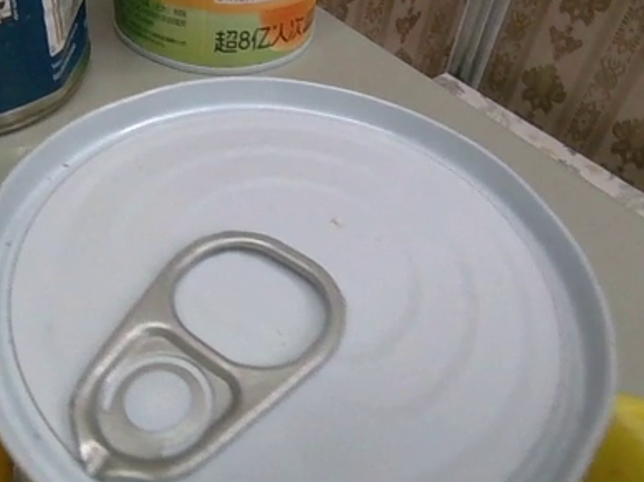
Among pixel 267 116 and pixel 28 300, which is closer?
pixel 28 300

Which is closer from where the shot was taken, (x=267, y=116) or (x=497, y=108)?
(x=267, y=116)

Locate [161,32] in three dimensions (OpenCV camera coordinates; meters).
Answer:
(-0.053, -0.068, 0.203)

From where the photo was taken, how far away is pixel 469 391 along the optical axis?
7.6 centimetres

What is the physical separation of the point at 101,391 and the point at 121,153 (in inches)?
1.53

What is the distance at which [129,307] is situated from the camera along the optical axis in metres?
0.08

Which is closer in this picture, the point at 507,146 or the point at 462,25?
the point at 507,146

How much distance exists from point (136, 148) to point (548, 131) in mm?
913

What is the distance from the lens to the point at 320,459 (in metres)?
0.07

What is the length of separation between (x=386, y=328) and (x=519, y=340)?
0.02 metres

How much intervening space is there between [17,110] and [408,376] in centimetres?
14.4

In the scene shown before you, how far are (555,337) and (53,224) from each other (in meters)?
0.07

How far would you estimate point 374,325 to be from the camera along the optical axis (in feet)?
0.26

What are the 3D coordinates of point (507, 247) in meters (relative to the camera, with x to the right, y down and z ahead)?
(0.025, 0.001, 0.091)

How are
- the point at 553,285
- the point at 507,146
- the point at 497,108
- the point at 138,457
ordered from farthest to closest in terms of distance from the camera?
the point at 497,108 → the point at 507,146 → the point at 553,285 → the point at 138,457

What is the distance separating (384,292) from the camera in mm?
84

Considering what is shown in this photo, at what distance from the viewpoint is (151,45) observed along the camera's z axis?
20.8 cm

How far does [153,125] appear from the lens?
98mm

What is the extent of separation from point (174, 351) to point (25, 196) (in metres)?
0.03

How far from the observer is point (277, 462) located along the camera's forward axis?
67 mm

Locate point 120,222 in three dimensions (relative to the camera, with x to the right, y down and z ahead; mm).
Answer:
(-27, -2, 84)

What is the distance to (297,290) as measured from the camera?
3.22 inches

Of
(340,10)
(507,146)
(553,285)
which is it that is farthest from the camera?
(340,10)
